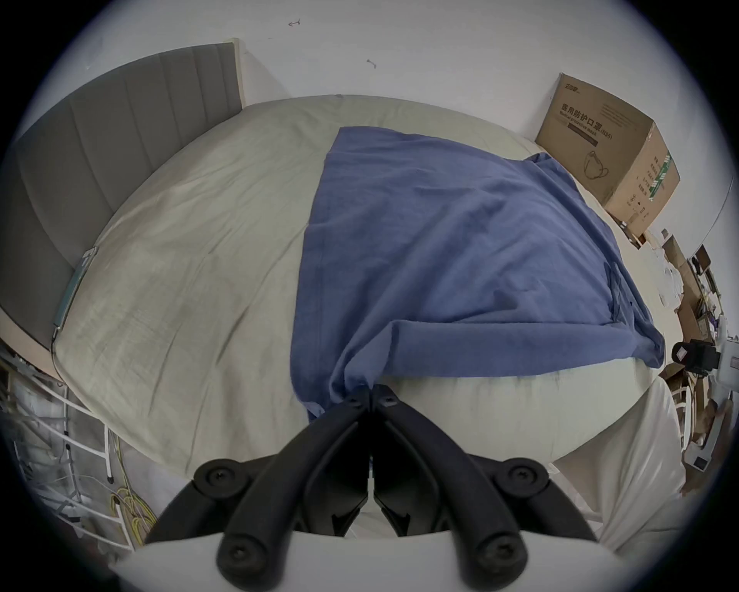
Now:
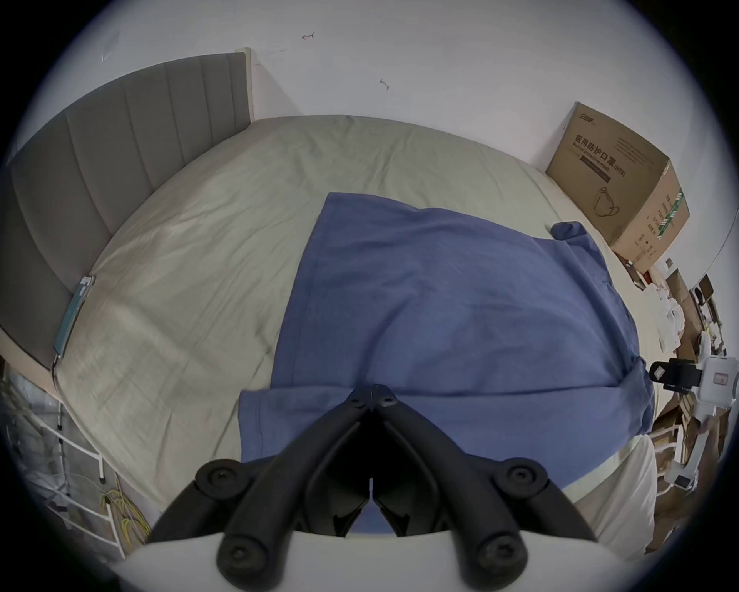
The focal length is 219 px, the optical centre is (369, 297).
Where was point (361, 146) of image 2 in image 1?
[354, 115]
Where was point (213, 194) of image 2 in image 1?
[217, 159]
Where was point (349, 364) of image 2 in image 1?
[366, 262]
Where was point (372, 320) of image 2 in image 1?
[384, 229]
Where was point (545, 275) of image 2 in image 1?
[540, 210]
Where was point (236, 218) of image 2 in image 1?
[243, 171]
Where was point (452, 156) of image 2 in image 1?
[442, 122]
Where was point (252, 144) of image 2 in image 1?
[248, 122]
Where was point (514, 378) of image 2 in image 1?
[527, 282]
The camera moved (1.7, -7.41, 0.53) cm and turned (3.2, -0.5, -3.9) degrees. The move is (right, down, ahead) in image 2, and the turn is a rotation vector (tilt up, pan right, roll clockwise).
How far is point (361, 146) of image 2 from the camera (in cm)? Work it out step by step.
Match in image 1: (354, 115)
Lens distortion: too large to triangulate
Depth by eye ≈ 46.2 cm
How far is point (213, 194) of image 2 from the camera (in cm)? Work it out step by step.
Match in image 1: (217, 159)
Lens distortion: too large to triangulate
Depth by eye ≈ 30.3 cm
